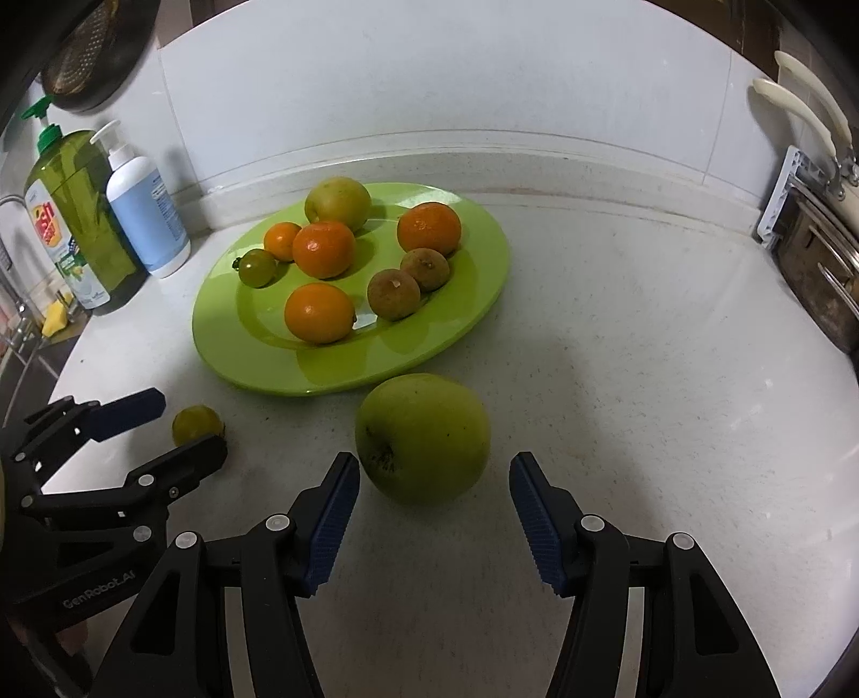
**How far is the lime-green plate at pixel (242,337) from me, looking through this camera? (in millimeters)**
173 mm.

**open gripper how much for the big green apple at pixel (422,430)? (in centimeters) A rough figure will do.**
5 cm.

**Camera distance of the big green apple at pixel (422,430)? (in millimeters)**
100 mm.

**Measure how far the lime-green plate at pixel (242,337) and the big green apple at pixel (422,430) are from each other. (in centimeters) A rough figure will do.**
14 cm.

